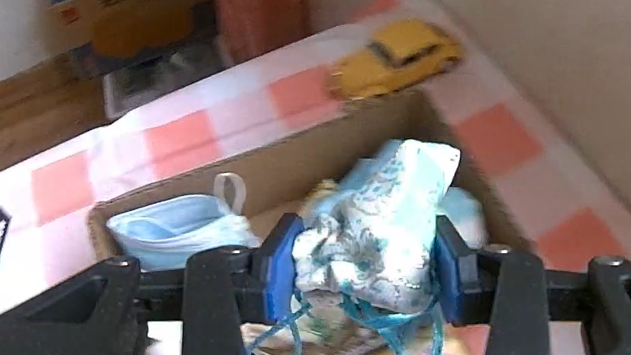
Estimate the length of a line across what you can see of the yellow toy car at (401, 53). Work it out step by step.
True size ~ 10.9 cm
Opposite edges: (328, 83), (448, 35)
Size in the image = sqrt((448 - 328)**2 + (83 - 35)**2) = 129 px
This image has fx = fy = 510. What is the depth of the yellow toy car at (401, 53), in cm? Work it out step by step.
Depth = focal length * true size / size in the image = 510 * 10.9 / 129 = 43.1 cm
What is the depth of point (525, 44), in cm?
40.7
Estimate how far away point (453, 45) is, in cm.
43.4
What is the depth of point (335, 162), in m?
0.34
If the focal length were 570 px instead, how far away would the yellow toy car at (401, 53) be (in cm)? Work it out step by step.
Depth = focal length * true size / size in the image = 570 * 10.9 / 129 = 48.2 cm
